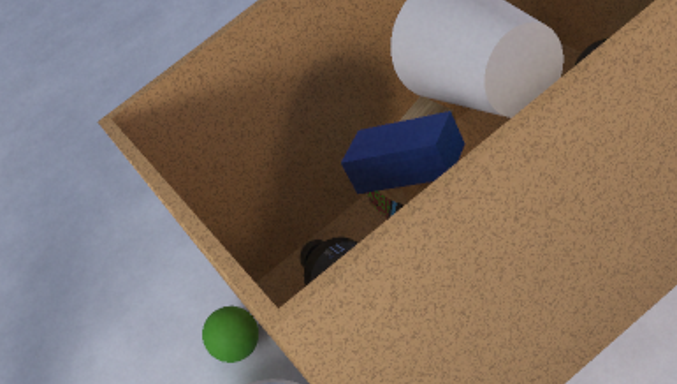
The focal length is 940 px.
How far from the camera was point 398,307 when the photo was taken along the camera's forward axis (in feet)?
1.74

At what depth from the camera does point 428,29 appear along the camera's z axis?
0.65 meters

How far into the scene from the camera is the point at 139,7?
1354 millimetres

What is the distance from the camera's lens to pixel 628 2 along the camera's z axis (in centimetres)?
76.3

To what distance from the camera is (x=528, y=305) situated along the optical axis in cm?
59.0

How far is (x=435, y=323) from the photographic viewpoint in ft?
1.81

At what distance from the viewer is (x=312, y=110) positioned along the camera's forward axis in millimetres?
801

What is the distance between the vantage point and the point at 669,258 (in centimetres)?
64.7

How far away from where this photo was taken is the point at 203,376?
801 mm
